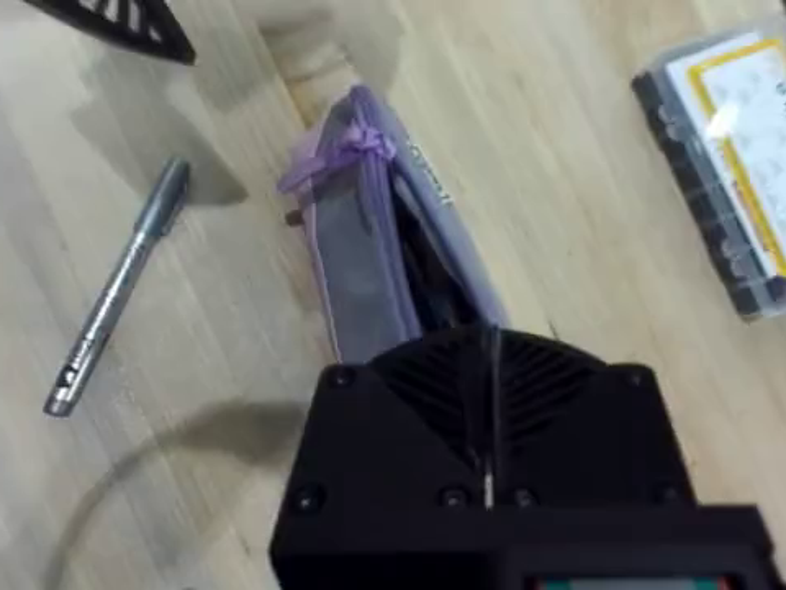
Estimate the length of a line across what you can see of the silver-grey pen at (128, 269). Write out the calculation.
Actual size ≈ 14.3 cm
Edges: (53, 415), (185, 162)
Apparent size = √((185 - 53)² + (415 - 162)²) = 285 px
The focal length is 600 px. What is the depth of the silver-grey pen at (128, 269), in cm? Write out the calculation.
Depth = focal length × actual size / apparent size = 600 × 14.3 / 285 = 30.1 cm
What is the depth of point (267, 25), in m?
0.363
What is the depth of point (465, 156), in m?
0.389
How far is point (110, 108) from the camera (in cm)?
32.8
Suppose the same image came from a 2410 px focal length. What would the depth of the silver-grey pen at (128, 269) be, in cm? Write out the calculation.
Depth = focal length × actual size / apparent size = 2410 × 14.3 / 285 = 120.9 cm
